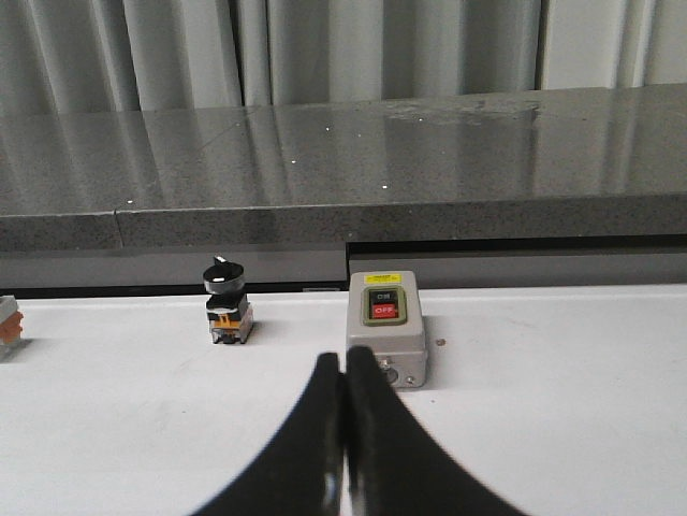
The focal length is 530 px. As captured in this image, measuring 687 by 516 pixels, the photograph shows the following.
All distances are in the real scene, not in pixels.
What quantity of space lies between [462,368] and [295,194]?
237 mm

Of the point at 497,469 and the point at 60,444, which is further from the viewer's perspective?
the point at 60,444

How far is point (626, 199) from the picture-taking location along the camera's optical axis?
0.467 metres

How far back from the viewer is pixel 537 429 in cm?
35.1

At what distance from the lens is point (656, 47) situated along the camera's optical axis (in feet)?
3.254

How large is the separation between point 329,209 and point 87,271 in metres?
0.264

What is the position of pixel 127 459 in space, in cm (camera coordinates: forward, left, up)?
(34.9, 13.9, -14.0)

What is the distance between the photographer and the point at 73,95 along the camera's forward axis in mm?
1137

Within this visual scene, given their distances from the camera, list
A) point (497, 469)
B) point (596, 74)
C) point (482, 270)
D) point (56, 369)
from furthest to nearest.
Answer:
point (596, 74) > point (482, 270) > point (56, 369) > point (497, 469)

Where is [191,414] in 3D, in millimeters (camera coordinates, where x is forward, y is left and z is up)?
(385, 108, -122)

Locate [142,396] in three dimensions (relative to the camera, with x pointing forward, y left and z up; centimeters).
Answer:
(40.7, 15.1, -11.5)

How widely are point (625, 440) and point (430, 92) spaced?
0.889 m

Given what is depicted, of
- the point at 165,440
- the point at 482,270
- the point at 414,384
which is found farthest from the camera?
the point at 482,270

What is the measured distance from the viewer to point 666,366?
1.315ft

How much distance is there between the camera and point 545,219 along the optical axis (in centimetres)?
48.1

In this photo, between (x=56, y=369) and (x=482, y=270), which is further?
(x=482, y=270)

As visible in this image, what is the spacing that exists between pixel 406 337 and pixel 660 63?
3.064 feet

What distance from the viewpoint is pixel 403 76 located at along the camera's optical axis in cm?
110.3

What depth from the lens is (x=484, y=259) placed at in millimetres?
517

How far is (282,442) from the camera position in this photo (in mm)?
77

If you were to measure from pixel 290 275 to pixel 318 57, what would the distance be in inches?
26.84

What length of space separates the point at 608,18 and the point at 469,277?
734 mm
